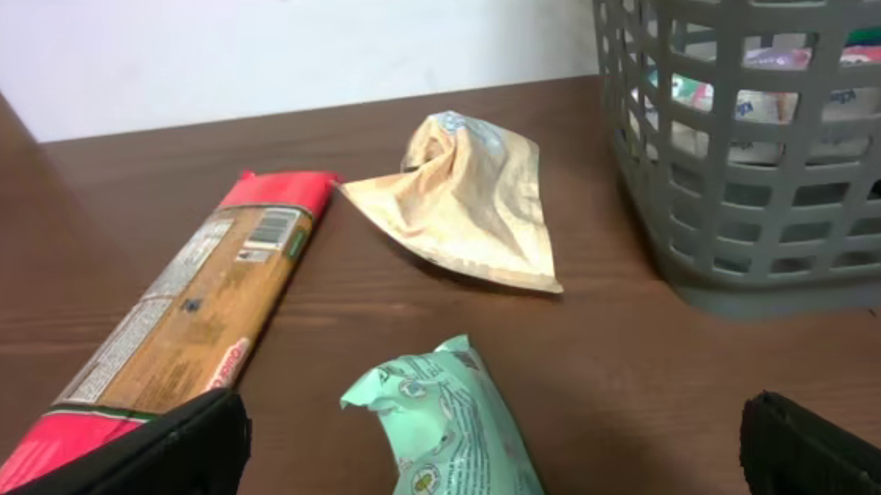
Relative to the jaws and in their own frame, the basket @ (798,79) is 11.6 cm to the right, 4.1 cm up and 12.8 cm forward.
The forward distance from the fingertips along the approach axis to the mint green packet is 6.7 cm.
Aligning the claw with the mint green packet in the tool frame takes 1.0 cm to the left and 9.6 cm down.
